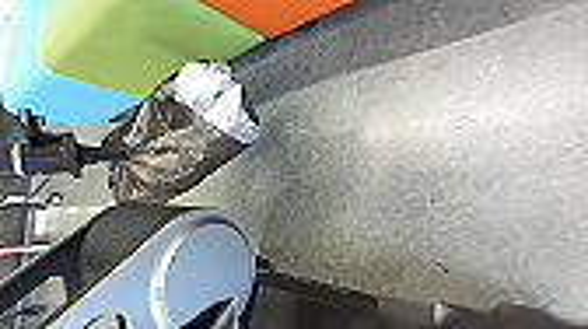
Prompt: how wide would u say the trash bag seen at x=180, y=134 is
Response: Somewhere near 20.5 centimeters.

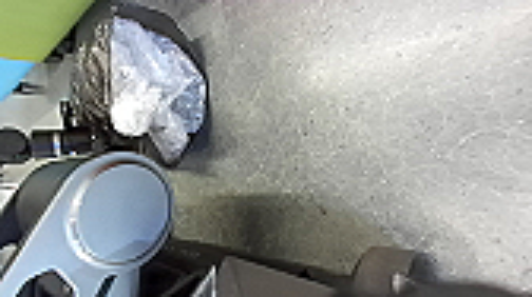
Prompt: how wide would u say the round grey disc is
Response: Somewhere near 9.5 centimeters.

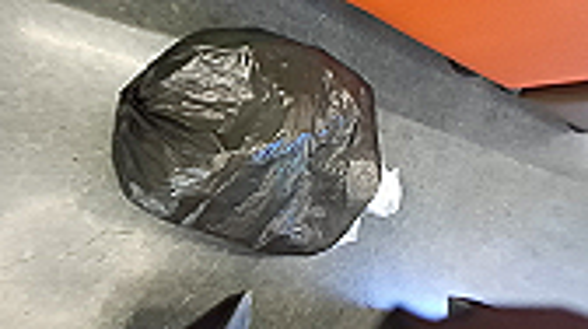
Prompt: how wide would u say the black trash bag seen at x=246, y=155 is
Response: Somewhere near 32.0 centimeters.

